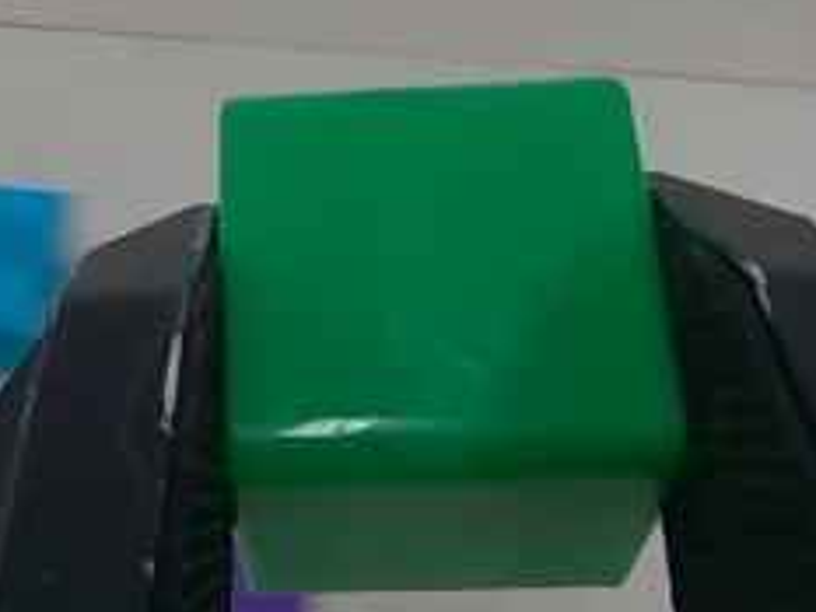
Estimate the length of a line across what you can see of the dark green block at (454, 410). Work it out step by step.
True span ≈ 3.6 cm
Endpoints: (443, 90), (461, 589)
Span in pixels = √((461 − 443)² + (589 − 90)²) = 499 px
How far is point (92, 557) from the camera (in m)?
0.063
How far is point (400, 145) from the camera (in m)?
0.094
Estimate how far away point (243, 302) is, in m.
0.089
